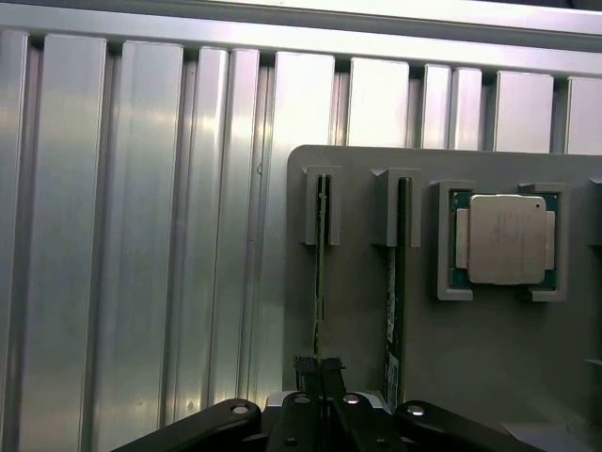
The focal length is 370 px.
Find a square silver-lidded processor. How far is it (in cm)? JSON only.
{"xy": [506, 223], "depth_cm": 17.6}
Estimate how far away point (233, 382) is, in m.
0.192
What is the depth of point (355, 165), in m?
0.189
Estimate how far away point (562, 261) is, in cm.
17.9
